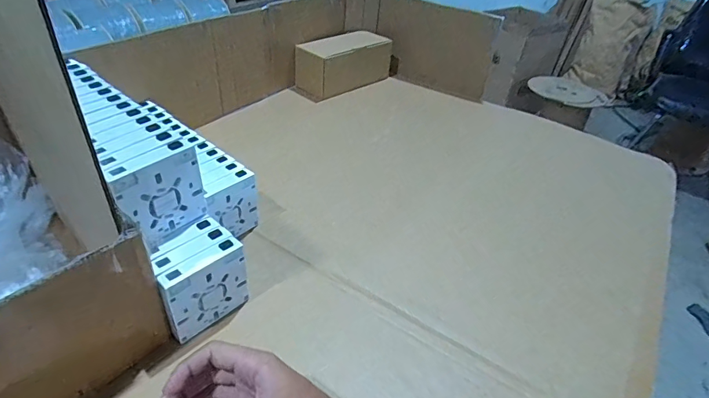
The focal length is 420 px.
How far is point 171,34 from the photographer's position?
66.7 cm

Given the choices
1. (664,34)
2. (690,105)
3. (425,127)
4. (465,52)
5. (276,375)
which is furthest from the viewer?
(664,34)

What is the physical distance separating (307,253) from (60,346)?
0.279m

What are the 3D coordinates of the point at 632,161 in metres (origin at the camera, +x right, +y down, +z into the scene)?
(0.498, -0.067, 0.758)

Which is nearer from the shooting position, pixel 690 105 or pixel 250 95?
pixel 250 95

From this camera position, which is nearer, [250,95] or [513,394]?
[513,394]

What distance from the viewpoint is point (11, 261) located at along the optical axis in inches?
17.02

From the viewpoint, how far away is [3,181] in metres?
0.501

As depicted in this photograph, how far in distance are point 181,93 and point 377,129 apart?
1.190ft

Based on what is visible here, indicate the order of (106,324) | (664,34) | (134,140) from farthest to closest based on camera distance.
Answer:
(664,34), (134,140), (106,324)

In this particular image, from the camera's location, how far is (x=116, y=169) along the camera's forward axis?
38.1 centimetres

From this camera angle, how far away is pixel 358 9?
3.223 feet

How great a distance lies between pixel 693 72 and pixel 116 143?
8.896ft

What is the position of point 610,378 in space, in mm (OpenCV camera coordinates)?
(267, 187, 440)

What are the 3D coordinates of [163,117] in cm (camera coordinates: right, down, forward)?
(-28.1, -12.1, 62.2)

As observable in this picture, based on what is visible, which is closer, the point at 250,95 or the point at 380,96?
the point at 250,95

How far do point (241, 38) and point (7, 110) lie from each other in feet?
1.337

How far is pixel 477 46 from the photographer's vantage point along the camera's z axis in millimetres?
910

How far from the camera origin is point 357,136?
2.711 feet

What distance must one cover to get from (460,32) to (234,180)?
62.9 cm

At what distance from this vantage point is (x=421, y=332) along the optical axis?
0.472m

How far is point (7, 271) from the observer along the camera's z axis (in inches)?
16.38

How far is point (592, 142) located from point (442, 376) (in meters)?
0.598
